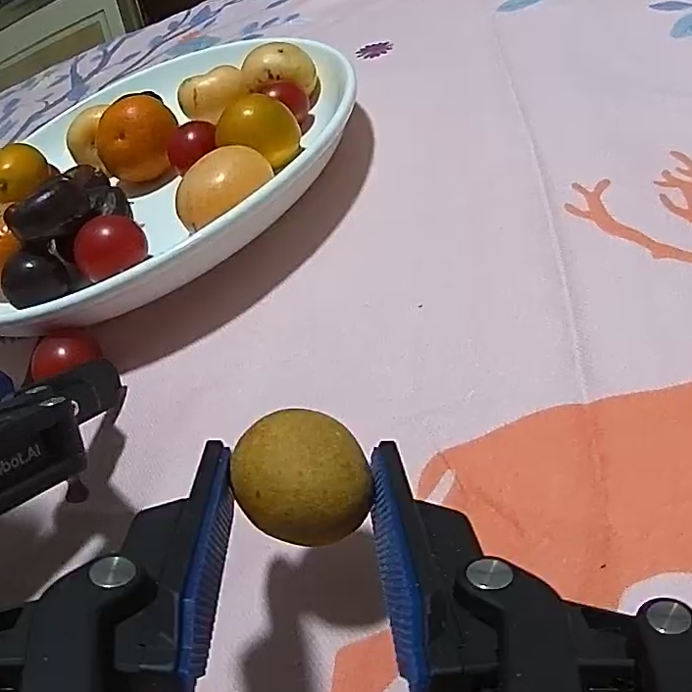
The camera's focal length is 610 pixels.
### To hide the red tomato @ <111, 243>, which half of the photo should you cover, the right or left?
[A] right
[B] left
[B] left

### Would the red tomato @ <111, 243> take up more of the picture if it were relocated to the small round brownish-yellow fruit @ <301, 472>'s position?
[A] yes
[B] no
[A] yes

### Select true or false: the red tomato @ <111, 243> is to the right of the small round brownish-yellow fruit @ <301, 472>.
[A] true
[B] false
[B] false

